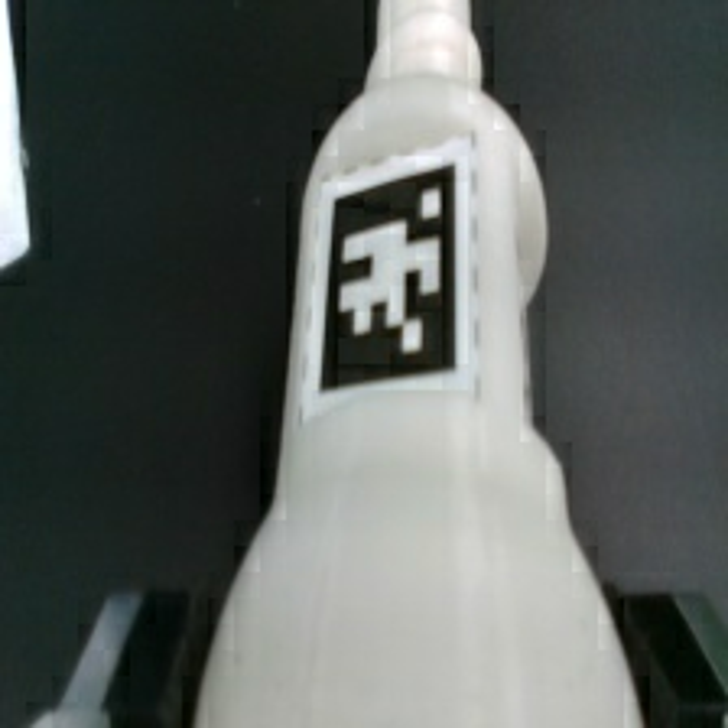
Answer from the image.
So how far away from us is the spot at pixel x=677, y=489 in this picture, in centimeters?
11.1
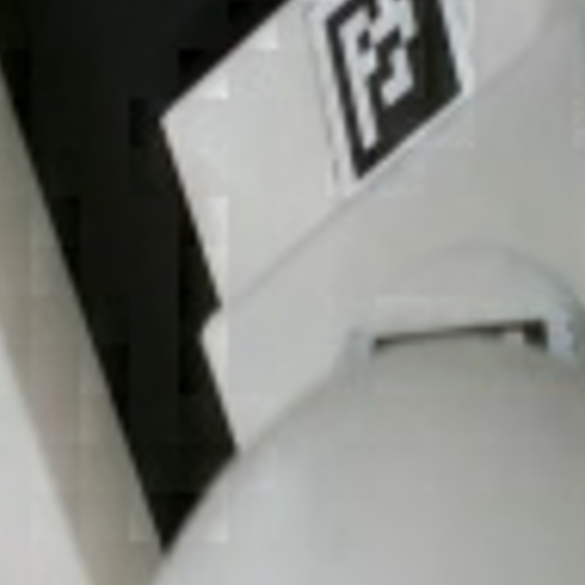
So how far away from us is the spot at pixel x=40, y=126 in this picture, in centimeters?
20.0
